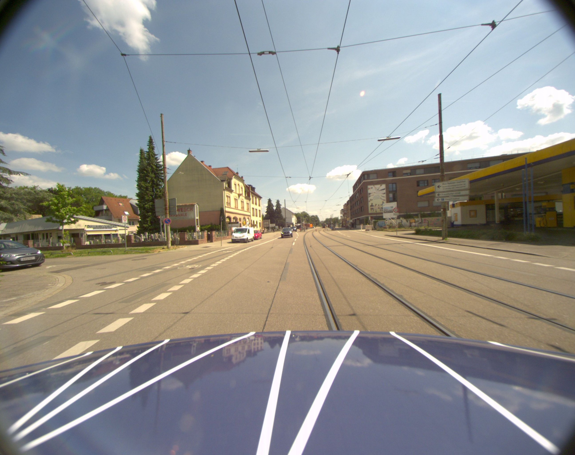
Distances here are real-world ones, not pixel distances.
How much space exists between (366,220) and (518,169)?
46.5m

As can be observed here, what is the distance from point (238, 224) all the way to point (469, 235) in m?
31.7

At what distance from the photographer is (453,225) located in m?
29.1

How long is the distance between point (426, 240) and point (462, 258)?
9.65 metres

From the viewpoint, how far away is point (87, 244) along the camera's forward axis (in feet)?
84.8

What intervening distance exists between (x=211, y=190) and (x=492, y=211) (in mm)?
43079

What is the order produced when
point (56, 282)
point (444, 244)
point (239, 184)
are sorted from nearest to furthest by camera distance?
point (56, 282) → point (444, 244) → point (239, 184)

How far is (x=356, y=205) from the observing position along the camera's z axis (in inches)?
3148

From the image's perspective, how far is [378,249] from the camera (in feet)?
43.0

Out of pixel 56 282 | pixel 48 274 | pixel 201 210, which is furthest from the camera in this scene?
pixel 201 210

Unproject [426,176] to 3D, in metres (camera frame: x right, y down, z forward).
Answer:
(38.47, -14.99, 56.49)

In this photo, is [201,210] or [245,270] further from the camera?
[201,210]

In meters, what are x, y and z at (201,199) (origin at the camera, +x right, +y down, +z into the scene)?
(-16.23, -5.53, 37.47)

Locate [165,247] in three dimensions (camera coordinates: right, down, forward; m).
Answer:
(-12.00, 1.76, 19.68)

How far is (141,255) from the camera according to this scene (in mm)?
15268

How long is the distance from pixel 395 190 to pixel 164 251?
199 feet

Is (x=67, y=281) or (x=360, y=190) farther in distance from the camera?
(x=360, y=190)

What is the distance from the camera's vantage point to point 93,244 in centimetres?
2393

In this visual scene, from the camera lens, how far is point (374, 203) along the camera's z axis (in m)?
60.4

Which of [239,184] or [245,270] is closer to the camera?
[245,270]

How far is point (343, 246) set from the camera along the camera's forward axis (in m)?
16.1

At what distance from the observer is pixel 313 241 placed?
21953 mm

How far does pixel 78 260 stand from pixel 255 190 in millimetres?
47293
